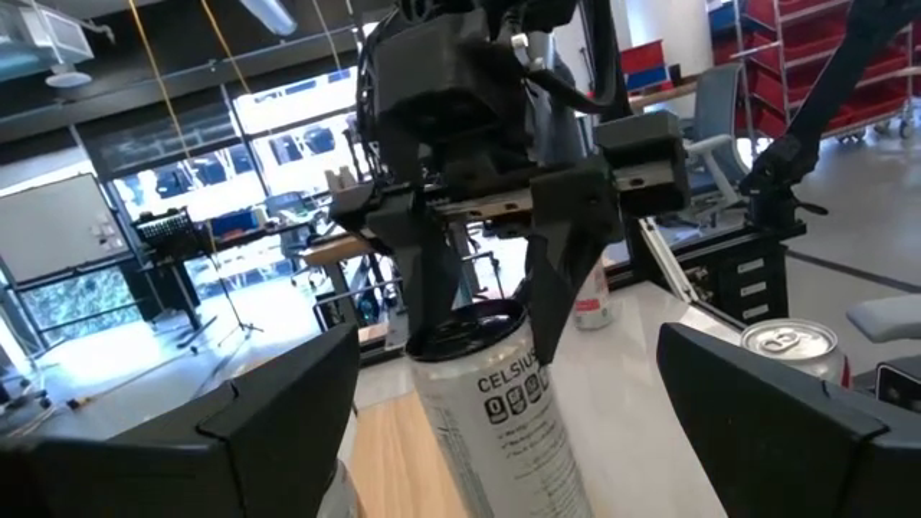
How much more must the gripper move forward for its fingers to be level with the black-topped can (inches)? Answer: About 2.2 inches, forward only.
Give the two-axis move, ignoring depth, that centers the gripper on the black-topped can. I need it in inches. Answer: 0.2 inches to the left and 1.8 inches down.
